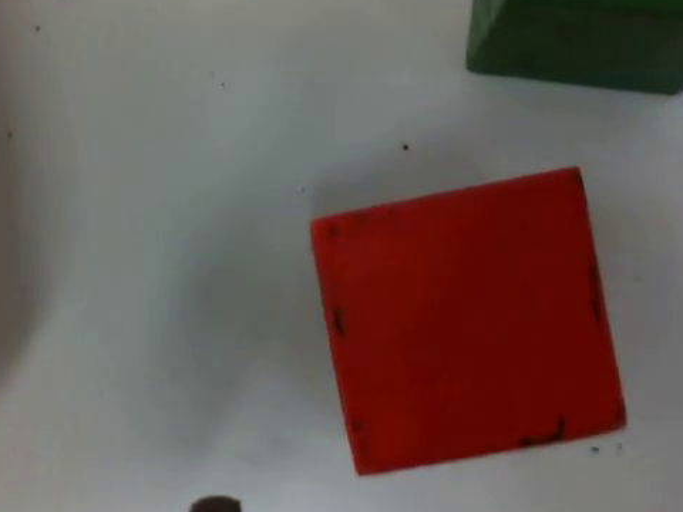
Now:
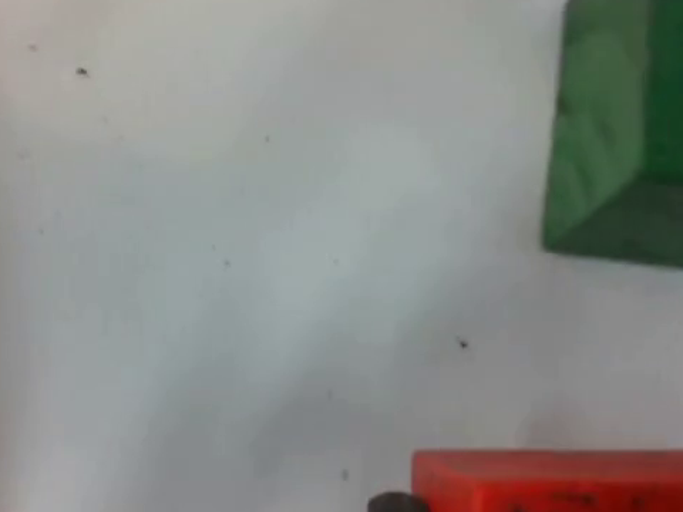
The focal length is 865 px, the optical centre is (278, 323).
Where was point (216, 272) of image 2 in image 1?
[214, 92]
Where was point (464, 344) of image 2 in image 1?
[405, 148]
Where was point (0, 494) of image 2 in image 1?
[55, 264]
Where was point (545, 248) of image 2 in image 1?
[470, 69]
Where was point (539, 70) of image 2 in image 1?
out of view
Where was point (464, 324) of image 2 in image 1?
[406, 132]
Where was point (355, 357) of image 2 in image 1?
[321, 158]
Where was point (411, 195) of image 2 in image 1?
[366, 28]
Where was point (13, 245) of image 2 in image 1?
[55, 72]
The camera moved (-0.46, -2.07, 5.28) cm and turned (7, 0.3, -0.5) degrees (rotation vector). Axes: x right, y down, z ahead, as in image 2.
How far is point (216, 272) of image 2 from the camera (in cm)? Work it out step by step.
Match in image 1: (214, 92)
Lens distortion: small
With the camera's turn undone = (214, 92) rotated by (-7, -0.3, 0.5) degrees = (213, 202)
Shift in y = 202 - 272 = -70 px
Pixels from centre = 202 - 323 = -121 px
Depth = (focal length * move down - pixels from centre * move ahead) / shift = (865 * (-2.07) - (-121) * 5.28) / (-70) = (-1790.55 - (-638.88)) / (-70) = -1151.67 / (-70) = 16.5 cm
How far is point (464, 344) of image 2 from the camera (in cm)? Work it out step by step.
Match in image 1: (405, 148)
Lens distortion: small
With the camera's turn undone = (405, 148) rotated by (-7, -0.3, 0.5) degrees = (399, 257)
Shift in y = 257 - 344 = -87 px
Pixels from centre = 257 - 323 = -66 px
Depth = (focal length * move down - pixels from centre * move ahead) / shift = (865 * (-2.07) - (-66) * 5.28) / (-87) = (-1790.55 - (-348.48)) / (-87) = -1442.07 / (-87) = 16.6 cm
